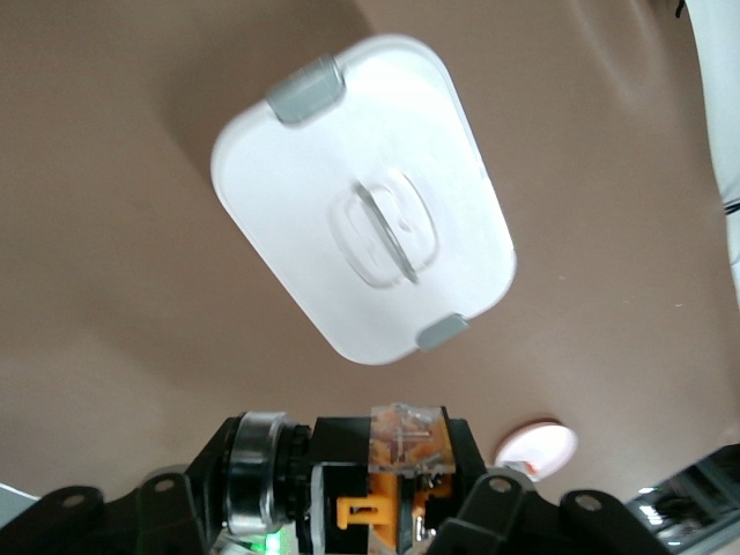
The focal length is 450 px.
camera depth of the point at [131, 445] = 719mm
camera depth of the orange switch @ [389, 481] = 119mm
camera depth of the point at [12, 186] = 496mm
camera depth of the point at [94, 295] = 579mm
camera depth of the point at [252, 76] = 496mm
